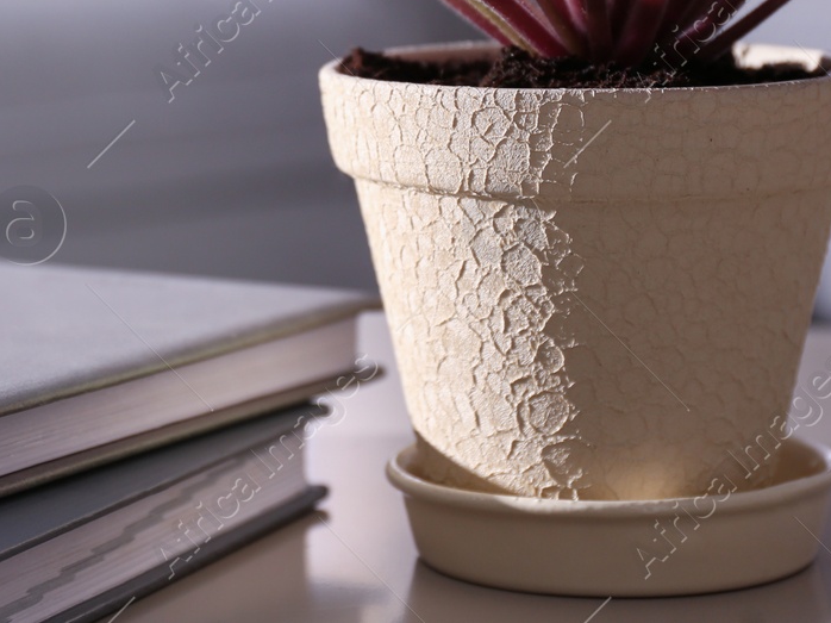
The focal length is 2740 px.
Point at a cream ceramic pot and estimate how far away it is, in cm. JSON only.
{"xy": [598, 267], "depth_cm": 61.3}
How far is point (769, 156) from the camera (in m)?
0.614
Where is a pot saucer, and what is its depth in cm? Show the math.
Position in the image: (625, 534)
Opposite edges: (419, 542), (823, 523)
Size in pixels = √((823 - 419)² + (542 - 523)²) = 404 px
Actual size ≈ 9.2 cm
Distance = focal length · actual size / size in pixels = 2740 · 9.2 / 404 = 62.4 cm
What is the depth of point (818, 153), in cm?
62.4
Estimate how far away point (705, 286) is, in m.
0.616
